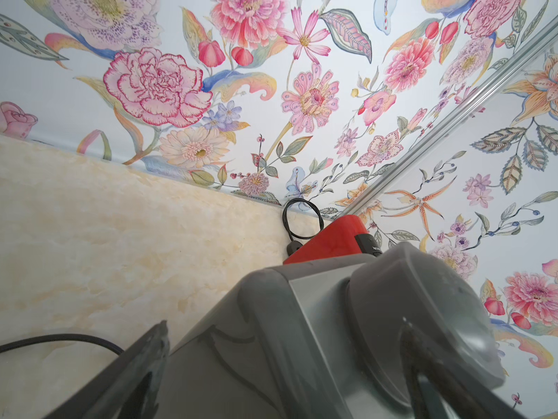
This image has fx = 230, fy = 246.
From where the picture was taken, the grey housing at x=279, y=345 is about ten centimetres away.
